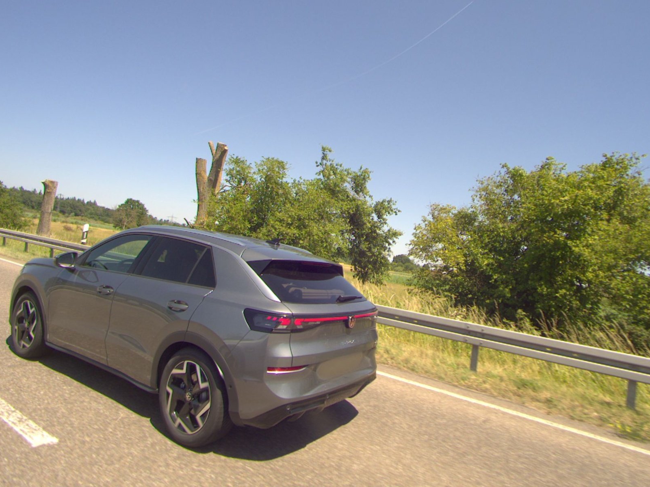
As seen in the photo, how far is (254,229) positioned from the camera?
19103 millimetres

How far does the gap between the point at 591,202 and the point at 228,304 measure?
11831 millimetres

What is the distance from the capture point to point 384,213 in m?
24.7

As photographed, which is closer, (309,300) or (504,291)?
(309,300)

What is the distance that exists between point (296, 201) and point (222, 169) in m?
6.36

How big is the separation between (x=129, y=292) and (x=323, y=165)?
2255cm

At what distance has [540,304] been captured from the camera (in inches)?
471

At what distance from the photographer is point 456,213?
16558 mm

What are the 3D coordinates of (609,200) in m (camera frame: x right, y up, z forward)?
(9.26, 1.37, 12.53)

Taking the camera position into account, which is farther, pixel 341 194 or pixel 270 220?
pixel 341 194

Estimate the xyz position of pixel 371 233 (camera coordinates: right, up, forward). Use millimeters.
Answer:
(2948, 567, 25029)

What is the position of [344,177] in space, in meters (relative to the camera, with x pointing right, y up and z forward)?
(1.15, 3.69, 23.41)

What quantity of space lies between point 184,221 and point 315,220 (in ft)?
23.2

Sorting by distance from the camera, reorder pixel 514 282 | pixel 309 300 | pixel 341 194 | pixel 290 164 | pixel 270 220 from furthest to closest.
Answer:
pixel 341 194, pixel 290 164, pixel 270 220, pixel 514 282, pixel 309 300

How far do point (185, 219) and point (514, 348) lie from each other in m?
16.7

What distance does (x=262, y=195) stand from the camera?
17.0 metres

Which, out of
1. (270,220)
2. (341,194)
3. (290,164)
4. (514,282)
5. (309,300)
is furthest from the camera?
(341,194)

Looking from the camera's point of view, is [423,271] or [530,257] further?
[423,271]

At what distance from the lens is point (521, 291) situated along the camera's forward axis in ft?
41.4

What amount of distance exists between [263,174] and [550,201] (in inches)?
398

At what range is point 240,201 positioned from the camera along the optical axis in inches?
656

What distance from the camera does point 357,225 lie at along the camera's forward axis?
86.2 ft

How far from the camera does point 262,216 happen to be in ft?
59.9
